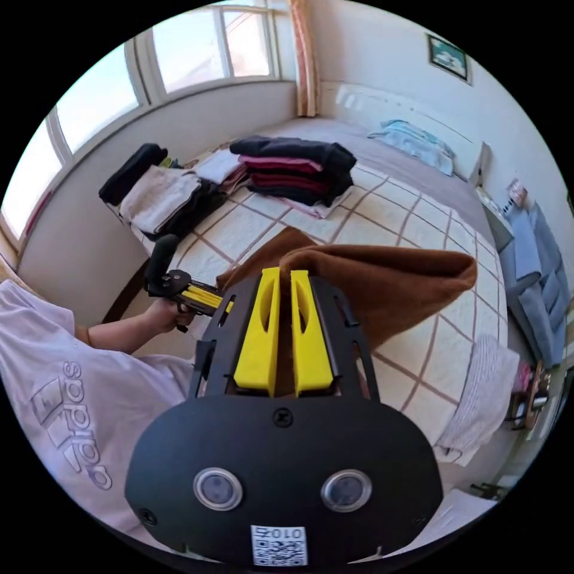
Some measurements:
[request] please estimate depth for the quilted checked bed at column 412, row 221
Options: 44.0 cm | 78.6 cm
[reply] 44.0 cm
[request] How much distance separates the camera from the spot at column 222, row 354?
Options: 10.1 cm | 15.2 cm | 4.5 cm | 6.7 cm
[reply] 6.7 cm
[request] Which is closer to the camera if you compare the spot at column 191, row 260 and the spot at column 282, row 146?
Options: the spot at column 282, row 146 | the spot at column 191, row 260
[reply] the spot at column 282, row 146
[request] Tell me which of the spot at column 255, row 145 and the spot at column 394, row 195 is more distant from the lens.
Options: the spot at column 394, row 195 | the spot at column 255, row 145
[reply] the spot at column 394, row 195
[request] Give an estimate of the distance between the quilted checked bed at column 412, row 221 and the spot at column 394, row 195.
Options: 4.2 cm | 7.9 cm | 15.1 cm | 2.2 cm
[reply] 15.1 cm
